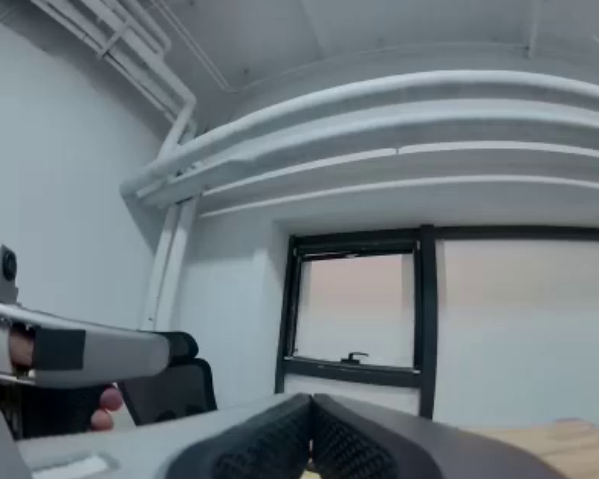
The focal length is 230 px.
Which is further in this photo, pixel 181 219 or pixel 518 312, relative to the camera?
pixel 181 219

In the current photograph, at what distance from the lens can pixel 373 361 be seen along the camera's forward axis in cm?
122.0

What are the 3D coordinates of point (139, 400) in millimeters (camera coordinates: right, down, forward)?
(-641, 595, 672)

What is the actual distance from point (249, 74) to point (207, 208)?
1323mm

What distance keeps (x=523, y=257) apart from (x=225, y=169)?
188.6cm

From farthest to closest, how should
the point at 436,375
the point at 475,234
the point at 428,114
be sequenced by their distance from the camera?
the point at 475,234, the point at 436,375, the point at 428,114

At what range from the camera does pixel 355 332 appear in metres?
1.335

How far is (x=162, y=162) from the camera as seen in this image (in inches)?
52.87

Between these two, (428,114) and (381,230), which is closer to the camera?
(428,114)

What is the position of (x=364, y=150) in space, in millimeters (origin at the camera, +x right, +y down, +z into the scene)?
(316, -448, 1114)

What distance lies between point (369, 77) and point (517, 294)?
1.821 meters

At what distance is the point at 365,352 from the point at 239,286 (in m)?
0.892

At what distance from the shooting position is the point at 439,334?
1.105 m

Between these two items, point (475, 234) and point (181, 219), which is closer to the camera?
point (475, 234)

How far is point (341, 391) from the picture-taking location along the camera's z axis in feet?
3.937

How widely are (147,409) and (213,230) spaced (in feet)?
4.153

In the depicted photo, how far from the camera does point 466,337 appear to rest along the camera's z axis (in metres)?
1.033

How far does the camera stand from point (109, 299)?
1.361 metres

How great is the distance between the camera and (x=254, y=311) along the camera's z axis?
129.2cm

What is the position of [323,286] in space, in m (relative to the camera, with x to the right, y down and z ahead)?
(0.160, 0.320, 1.535)

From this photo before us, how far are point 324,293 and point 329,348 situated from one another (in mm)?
369

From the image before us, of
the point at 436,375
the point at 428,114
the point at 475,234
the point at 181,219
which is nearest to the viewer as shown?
the point at 428,114

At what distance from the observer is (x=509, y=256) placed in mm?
1100
